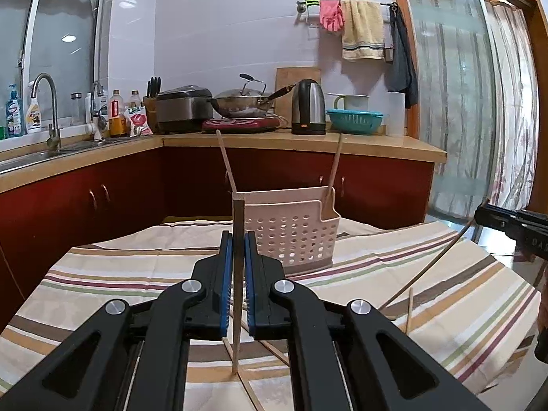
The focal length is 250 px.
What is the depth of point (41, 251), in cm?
53.4
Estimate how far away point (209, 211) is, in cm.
103.9
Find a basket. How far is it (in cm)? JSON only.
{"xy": [297, 231], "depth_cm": 38.5}
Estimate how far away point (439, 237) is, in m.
0.459
